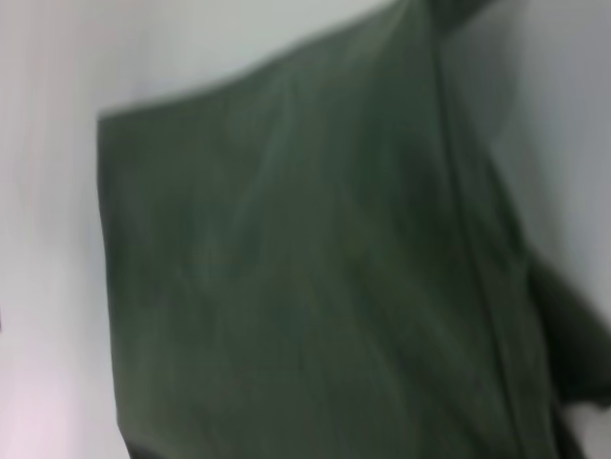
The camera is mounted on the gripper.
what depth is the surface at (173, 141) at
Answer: Somewhere near 399 mm.
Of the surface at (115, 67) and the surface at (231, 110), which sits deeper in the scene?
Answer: The surface at (115, 67) is deeper.
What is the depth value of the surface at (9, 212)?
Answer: 577 mm or so.
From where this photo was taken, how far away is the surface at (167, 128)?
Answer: I'd say 404 mm.
